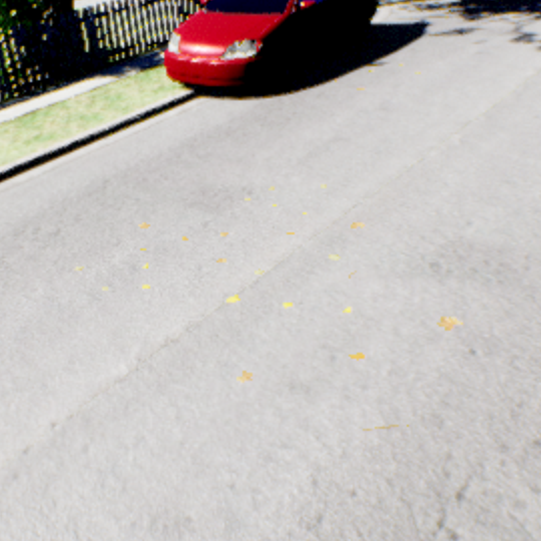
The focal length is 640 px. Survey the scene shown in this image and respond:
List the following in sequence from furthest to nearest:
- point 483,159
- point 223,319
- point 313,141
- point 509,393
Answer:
1. point 313,141
2. point 483,159
3. point 223,319
4. point 509,393

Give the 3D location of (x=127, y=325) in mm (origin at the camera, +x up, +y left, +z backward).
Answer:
(-431, 1134, -4918)

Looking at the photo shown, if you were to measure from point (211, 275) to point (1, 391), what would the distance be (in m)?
2.02

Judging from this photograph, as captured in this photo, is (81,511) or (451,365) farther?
(451,365)

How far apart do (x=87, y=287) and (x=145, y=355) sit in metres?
1.20

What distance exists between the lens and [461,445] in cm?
381

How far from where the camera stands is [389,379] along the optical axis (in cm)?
430

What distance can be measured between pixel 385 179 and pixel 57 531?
196 inches

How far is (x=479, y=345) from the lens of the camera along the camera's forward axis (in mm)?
4569

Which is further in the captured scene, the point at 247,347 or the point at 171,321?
the point at 171,321

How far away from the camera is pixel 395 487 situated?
3.56 m

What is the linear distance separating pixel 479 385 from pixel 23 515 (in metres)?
2.81

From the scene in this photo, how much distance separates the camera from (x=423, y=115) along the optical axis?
343 inches

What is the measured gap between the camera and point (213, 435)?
3891 millimetres

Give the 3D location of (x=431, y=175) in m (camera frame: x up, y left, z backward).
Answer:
(1.00, -1.61, -7.04)

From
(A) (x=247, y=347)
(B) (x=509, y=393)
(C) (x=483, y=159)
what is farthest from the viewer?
(C) (x=483, y=159)

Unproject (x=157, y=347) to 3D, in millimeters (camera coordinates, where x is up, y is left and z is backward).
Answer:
(-565, 847, -4659)

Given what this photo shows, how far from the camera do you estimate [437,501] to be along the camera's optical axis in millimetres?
3489

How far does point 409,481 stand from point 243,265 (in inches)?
99.5

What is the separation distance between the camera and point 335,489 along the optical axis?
3546 mm

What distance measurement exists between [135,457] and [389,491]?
1412 millimetres

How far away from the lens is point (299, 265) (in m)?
5.58

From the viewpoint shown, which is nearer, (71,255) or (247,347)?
(247,347)
